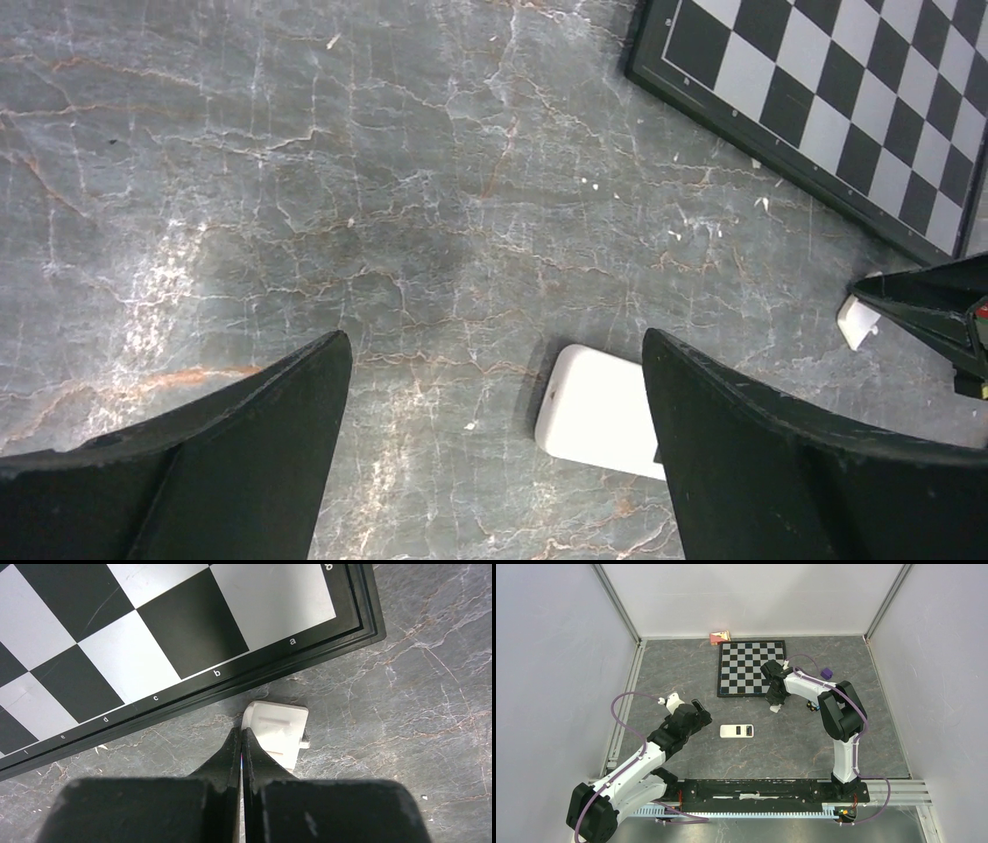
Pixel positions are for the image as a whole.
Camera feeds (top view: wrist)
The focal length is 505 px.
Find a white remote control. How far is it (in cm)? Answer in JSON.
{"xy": [600, 410], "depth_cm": 24.2}
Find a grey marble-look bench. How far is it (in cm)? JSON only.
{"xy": [349, 175], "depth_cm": 20.7}
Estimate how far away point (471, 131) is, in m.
0.23
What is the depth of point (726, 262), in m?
0.30
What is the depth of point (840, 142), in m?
0.30
